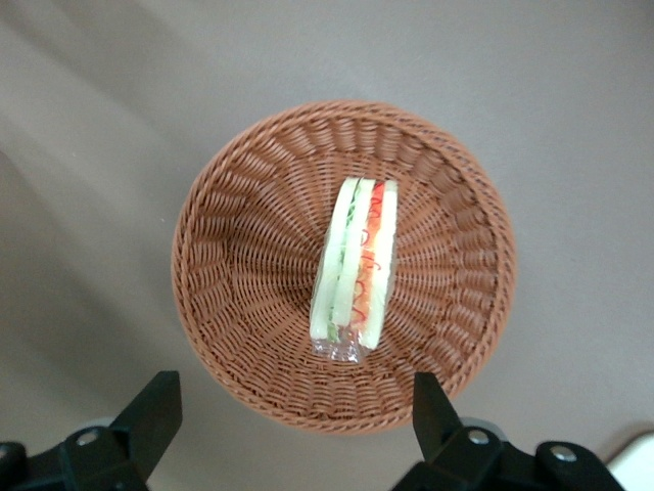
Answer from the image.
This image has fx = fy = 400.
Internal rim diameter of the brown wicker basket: 274 mm
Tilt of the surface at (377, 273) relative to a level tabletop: 40°
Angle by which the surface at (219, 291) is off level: 62°
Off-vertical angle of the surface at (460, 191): 26°
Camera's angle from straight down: 10°
